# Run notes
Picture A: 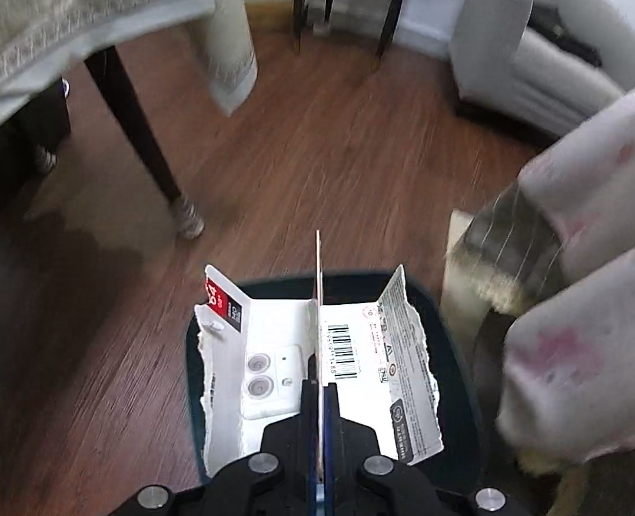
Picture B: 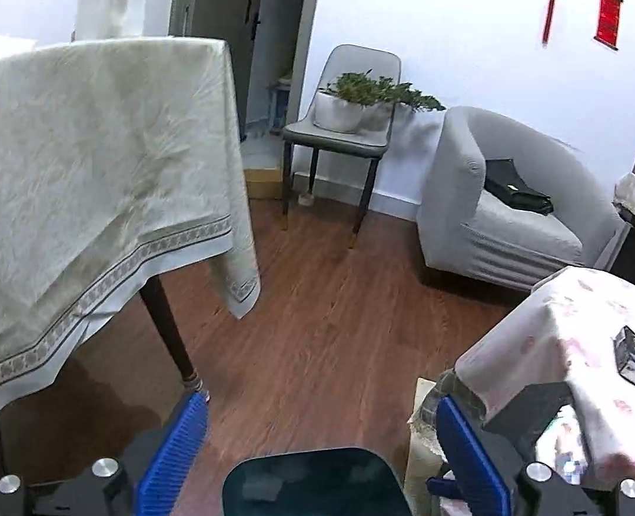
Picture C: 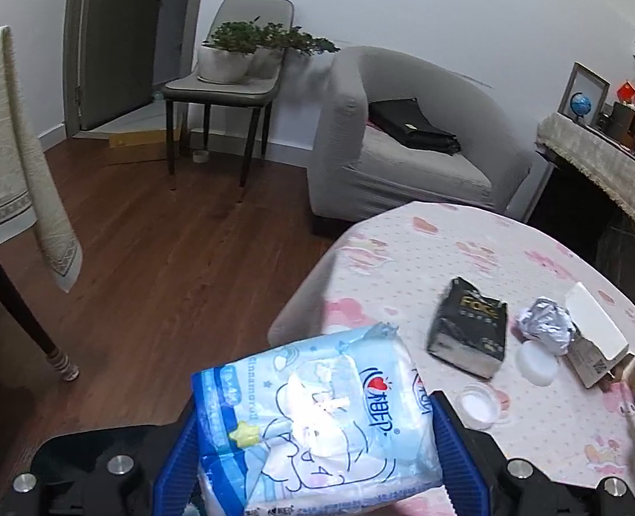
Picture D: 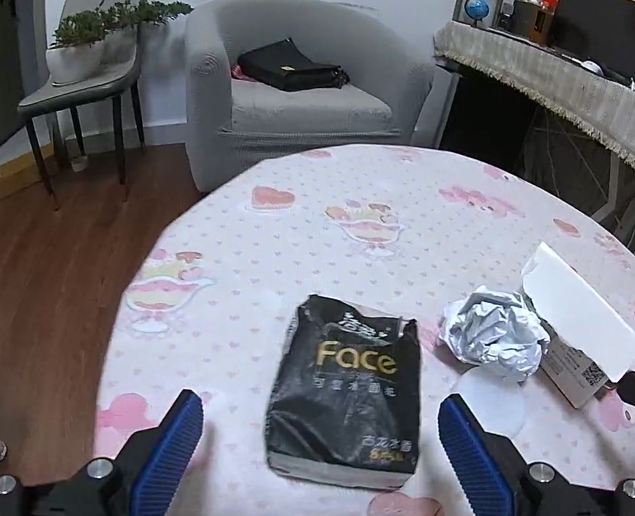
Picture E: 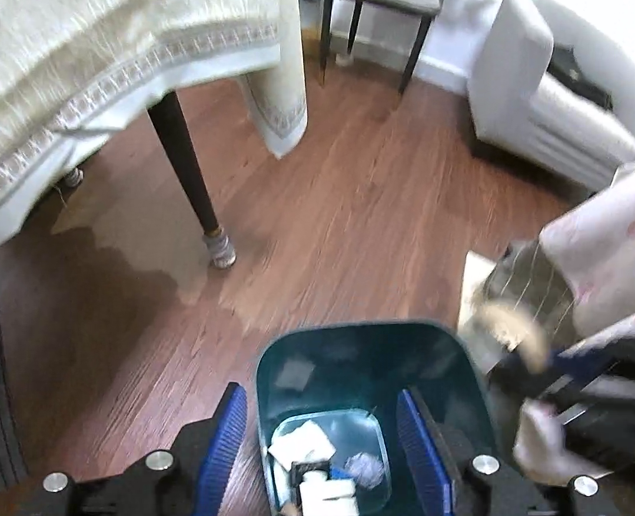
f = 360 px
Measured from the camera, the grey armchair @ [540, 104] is 34 in away.
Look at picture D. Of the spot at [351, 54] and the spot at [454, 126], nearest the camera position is the spot at [351, 54].
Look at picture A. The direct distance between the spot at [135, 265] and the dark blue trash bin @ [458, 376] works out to 23 in.
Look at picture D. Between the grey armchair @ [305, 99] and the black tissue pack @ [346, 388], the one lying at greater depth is the grey armchair.
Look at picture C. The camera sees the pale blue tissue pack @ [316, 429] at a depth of 4 in.
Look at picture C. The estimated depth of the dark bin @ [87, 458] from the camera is 14 in.
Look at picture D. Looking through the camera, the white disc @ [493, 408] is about 5 in away.
